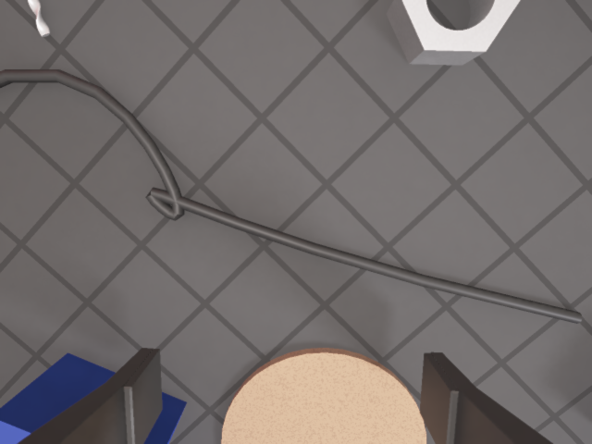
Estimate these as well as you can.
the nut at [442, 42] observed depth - 10.9 cm
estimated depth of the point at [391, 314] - 14.3 cm
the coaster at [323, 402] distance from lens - 14.6 cm
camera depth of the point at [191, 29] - 12.6 cm
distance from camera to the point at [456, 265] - 13.9 cm
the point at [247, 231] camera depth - 13.4 cm
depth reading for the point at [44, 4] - 12.6 cm
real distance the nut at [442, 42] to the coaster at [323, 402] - 13.8 cm
